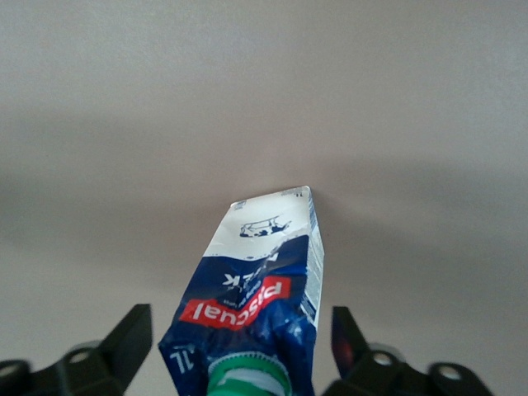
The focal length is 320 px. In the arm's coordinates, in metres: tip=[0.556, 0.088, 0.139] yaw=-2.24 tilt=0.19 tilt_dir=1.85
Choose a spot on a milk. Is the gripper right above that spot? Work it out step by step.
Milk: pixel (256, 289)
Spot straight below the gripper: (270, 221)
Error right in the image ≈ 0.007 m (measured parallel to the ground, though from here the point appears left of the landing spot)
Error up in the image ≈ 0.018 m (measured parallel to the ground, though from here the point appears below the landing spot)
Image right, in the arm's axes = (cos(yaw), sin(yaw)) = (cos(-2.24), sin(-2.24)) = (-0.620, -0.784)
Image up, in the arm's axes = (-sin(yaw), cos(yaw)) = (0.784, -0.620)
Move = error right · image right + error up · image up = 0.007 · (-0.620, -0.784) + 0.018 · (0.784, -0.620) = (0.010, -0.017) m
New position = tip + move = (0.556, 0.088) + (0.010, -0.017) = (0.566, 0.071) m
Distance to move = √(0.010² + (-0.017)²) = 0.01972 m
Lined up (within 0.02 m)? 0.01972 < 0.02, so yes
